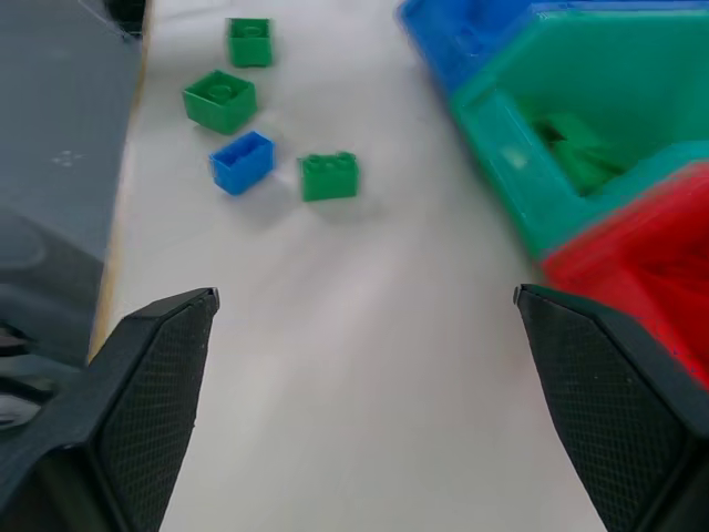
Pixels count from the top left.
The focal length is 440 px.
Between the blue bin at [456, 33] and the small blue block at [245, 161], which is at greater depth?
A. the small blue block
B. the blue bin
B
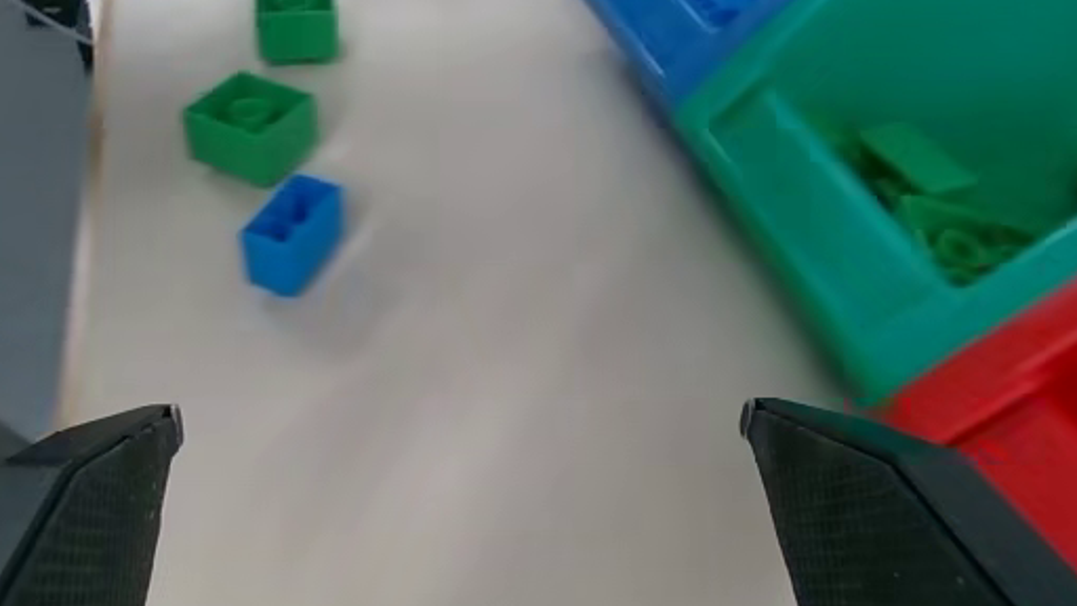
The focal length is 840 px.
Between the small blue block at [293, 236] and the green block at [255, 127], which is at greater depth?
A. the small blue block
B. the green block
B
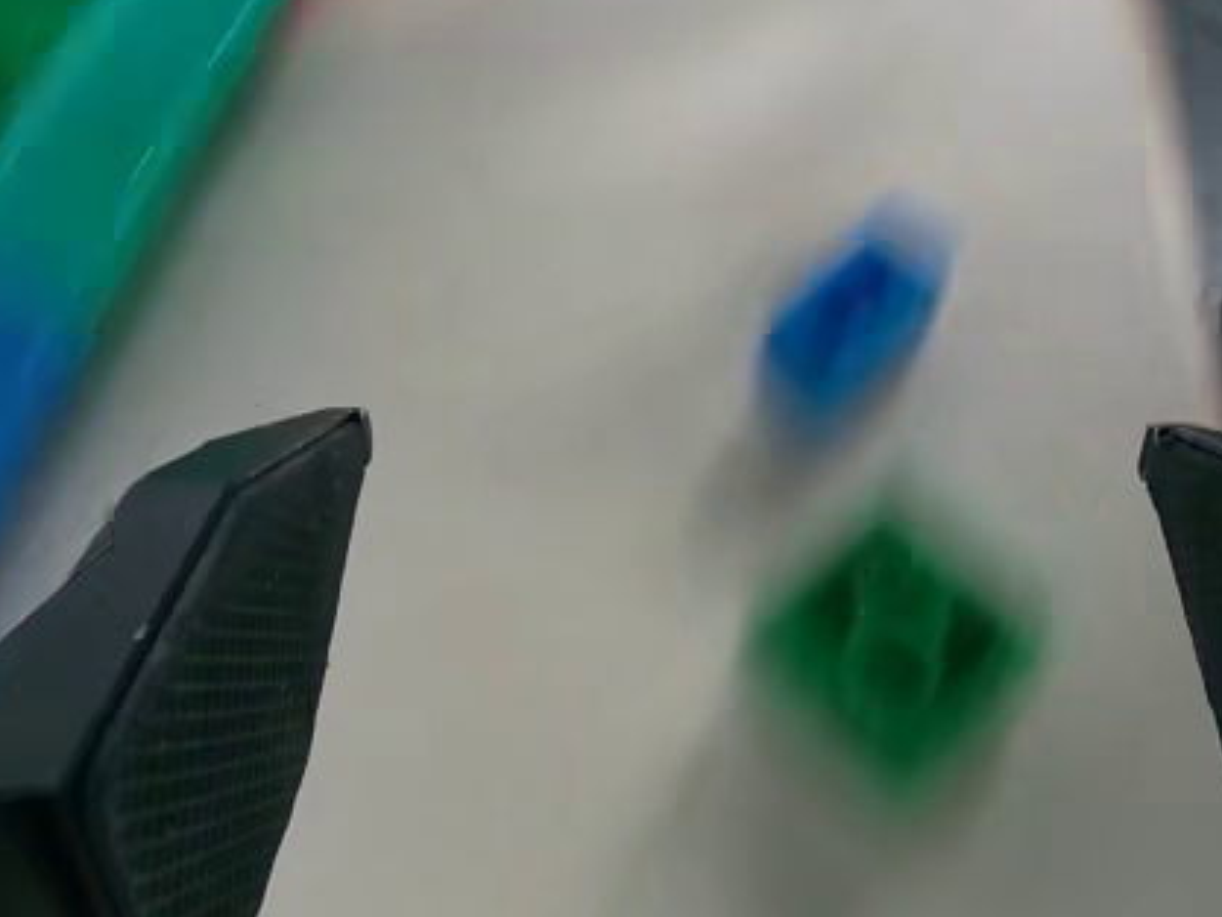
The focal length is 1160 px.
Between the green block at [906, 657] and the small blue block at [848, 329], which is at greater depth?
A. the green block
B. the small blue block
B
